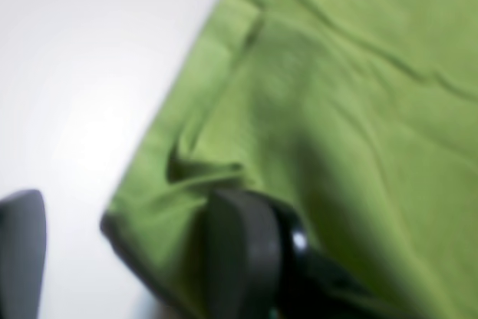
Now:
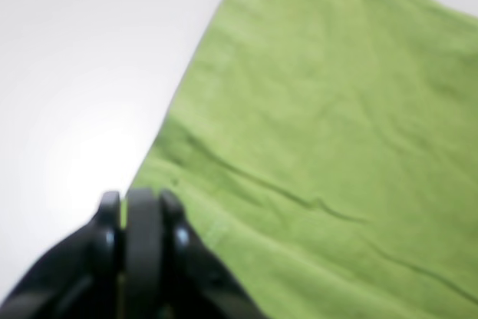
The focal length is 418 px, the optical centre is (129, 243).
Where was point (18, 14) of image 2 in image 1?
out of view
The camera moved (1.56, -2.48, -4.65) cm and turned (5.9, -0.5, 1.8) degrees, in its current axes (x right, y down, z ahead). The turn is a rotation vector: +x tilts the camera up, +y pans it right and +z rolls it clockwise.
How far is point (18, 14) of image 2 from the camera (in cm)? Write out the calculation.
In image 1: out of view, so can't triangulate
Depth by eye: about 18.5 cm
